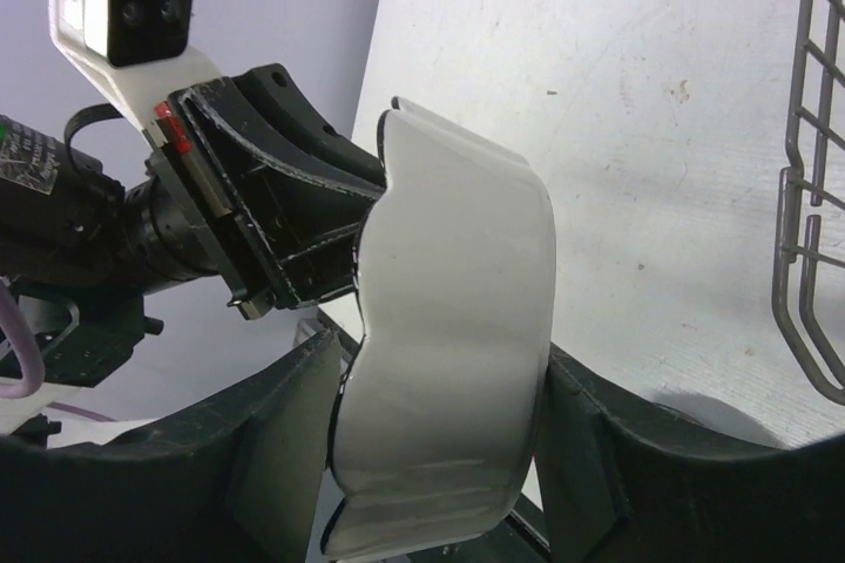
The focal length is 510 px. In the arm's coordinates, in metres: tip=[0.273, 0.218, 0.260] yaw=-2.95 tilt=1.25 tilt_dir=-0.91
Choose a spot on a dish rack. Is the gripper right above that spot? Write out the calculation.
Dish rack: at (793, 196)
Going straight down, the gripper lands at: (777, 347)
Gap right in the image: about 0.044 m
Gap up in the image: about 0.065 m
Image right, in the arm's axes = (cos(yaw), sin(yaw)) = (cos(-2.95), sin(-2.95)) = (-0.982, -0.190)
Image up, in the arm's axes = (-sin(yaw), cos(yaw)) = (0.190, -0.982)
Move = gap right * image right + gap up * image up = 0.044 * (-0.982, -0.190) + 0.065 * (0.190, -0.982) = (-0.031, -0.072) m
Target = tip + move = (0.273, 0.218) + (-0.031, -0.072) = (0.242, 0.146) m
Distance to move = sqrt((-0.031)^2 + (-0.072)^2) = 0.078 m
Lined up (within 0.02 m)? 0.078 >= 0.02, so no
